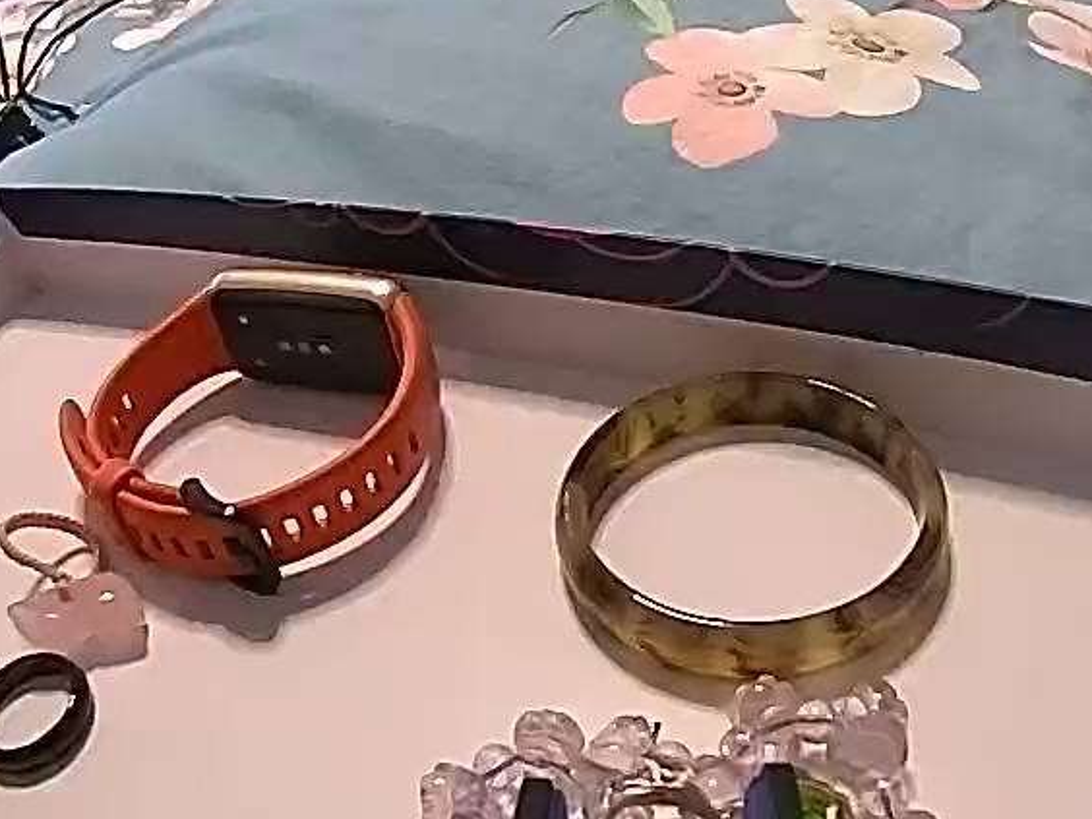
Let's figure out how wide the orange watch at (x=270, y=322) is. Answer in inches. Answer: Something like 2.6 in.
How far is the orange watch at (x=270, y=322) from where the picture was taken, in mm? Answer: The camera is 216 mm from the orange watch at (x=270, y=322).
